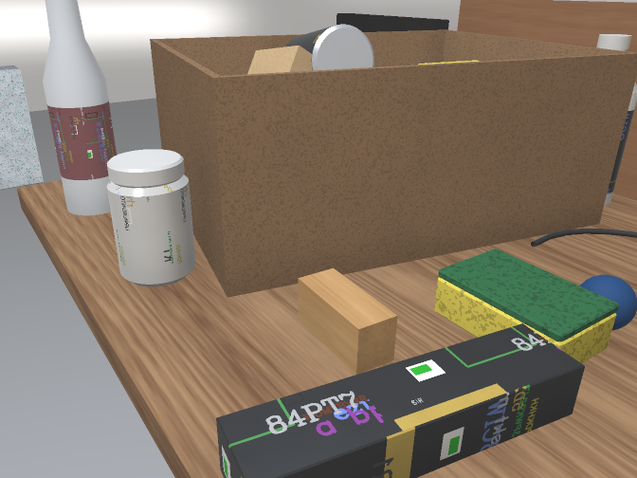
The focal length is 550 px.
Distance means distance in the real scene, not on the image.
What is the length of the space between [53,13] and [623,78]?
1.758 ft

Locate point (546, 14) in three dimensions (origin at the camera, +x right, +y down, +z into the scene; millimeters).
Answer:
(360, -354, 875)

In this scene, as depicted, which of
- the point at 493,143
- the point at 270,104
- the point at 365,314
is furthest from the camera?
the point at 493,143

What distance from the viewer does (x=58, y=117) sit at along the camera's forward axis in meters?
0.539

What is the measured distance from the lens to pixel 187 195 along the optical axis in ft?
1.432

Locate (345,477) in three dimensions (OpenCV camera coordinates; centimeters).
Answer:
(1.2, 11.0, 25.3)

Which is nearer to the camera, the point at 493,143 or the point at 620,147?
the point at 493,143

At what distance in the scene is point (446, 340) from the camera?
15.27 inches

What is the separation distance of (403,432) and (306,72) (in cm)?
25.0

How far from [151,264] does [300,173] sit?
0.140m

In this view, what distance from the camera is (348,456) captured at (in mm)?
248

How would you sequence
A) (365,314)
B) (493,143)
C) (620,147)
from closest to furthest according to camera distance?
(365,314) < (493,143) < (620,147)

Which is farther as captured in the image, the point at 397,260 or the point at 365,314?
the point at 397,260

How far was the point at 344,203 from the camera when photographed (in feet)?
1.456

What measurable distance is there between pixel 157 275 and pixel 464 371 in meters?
0.253

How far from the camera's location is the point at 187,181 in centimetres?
43.8

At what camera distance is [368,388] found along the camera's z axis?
0.938 ft

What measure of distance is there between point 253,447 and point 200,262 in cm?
26.3

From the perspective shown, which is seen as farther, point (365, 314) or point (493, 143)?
point (493, 143)

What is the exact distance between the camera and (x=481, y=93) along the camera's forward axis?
1.493 ft

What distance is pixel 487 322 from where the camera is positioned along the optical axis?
0.377 m

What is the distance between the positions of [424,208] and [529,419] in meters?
0.217

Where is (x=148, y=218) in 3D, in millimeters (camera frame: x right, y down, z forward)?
(-131, -16, 416)
